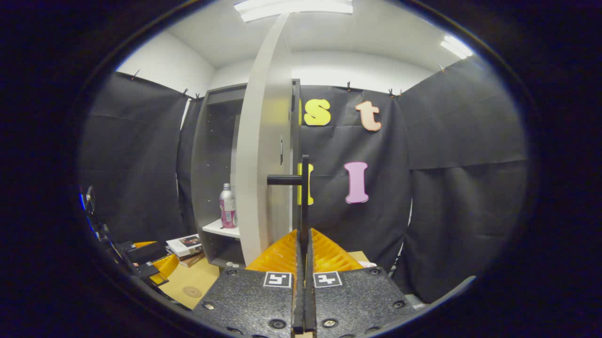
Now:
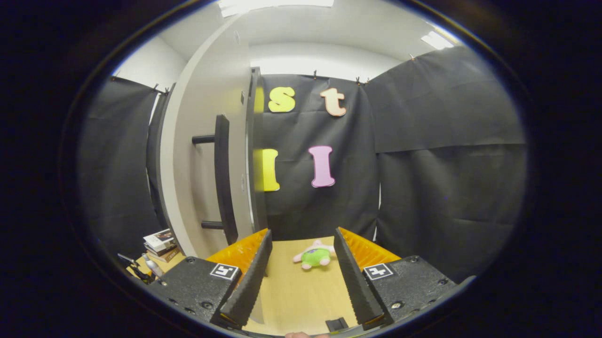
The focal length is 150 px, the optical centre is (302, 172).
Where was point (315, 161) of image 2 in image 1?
[351, 177]
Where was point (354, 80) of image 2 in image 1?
[387, 92]
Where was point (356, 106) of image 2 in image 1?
[390, 120]
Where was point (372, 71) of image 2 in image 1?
[405, 82]
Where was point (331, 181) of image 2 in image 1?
[365, 197]
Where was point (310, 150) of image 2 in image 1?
[346, 166]
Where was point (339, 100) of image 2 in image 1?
[374, 114]
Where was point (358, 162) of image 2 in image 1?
[392, 178]
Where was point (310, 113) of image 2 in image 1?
[345, 127]
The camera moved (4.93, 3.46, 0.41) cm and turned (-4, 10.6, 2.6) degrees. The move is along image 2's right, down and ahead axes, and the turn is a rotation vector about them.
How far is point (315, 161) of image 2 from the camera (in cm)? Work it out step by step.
In image 1: (351, 177)
Lens distortion: small
Corrected for the turn = (351, 177) rotated by (4, -10.6, -2.6) degrees = (322, 165)
Disparity in x = 322 - 315 = 7 px, too small to triangulate
Estimated depth ≈ 94.9 cm
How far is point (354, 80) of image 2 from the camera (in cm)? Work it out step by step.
In image 1: (387, 92)
Lens distortion: too large to triangulate
Estimated depth ≈ 101.0 cm
